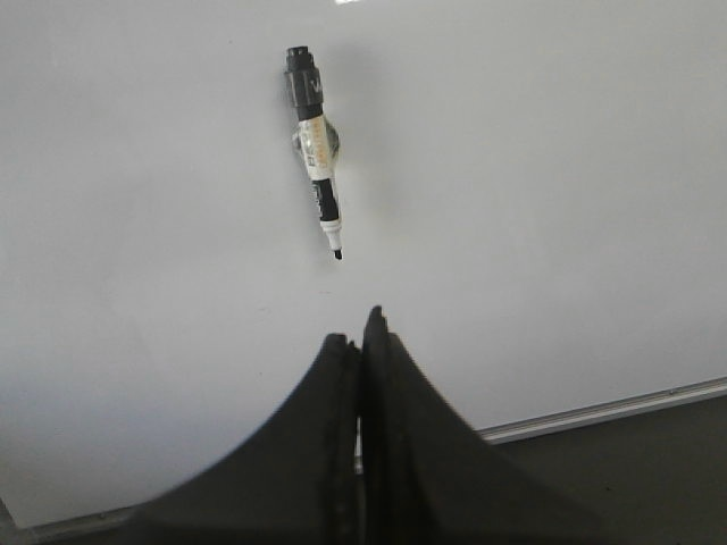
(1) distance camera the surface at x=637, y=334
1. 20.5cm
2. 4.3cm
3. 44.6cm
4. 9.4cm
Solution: 3
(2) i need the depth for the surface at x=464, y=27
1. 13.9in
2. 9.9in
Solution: 1
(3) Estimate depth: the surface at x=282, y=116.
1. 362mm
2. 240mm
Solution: 1
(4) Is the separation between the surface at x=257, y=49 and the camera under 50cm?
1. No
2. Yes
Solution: 2
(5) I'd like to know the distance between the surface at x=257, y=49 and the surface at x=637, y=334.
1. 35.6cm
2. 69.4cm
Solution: 1
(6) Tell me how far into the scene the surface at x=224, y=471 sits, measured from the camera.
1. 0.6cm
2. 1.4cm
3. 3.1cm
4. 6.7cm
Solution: 4
